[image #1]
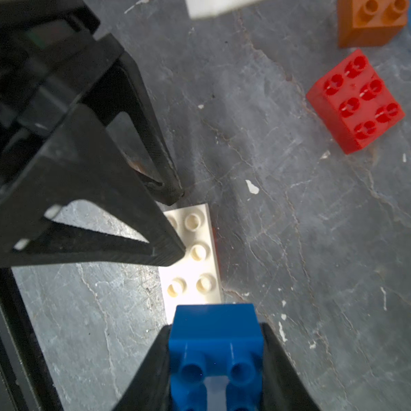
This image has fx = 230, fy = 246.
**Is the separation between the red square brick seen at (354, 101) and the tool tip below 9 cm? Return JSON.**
{"answer": false}

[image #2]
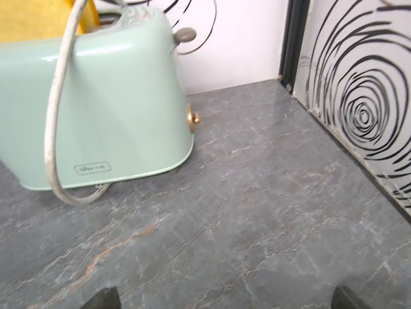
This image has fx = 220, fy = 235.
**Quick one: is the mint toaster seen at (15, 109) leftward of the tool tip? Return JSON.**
{"answer": true}

